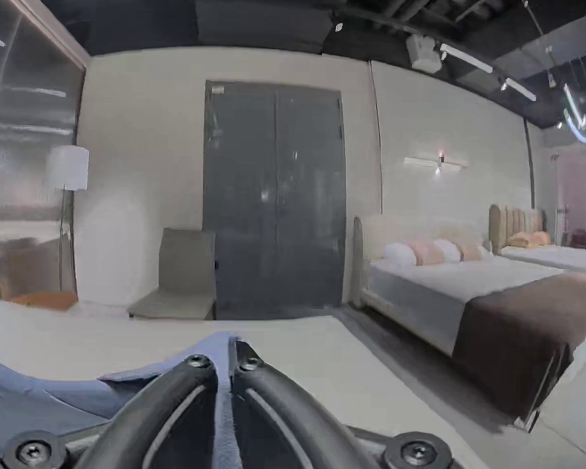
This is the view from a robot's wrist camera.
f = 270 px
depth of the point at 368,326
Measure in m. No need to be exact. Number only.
2.1

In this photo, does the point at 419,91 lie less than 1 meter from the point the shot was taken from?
No

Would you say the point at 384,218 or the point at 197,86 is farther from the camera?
point at 384,218

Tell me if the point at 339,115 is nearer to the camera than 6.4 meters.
Yes

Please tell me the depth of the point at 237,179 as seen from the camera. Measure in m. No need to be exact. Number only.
2.5

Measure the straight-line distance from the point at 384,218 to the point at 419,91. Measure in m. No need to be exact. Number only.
1.8

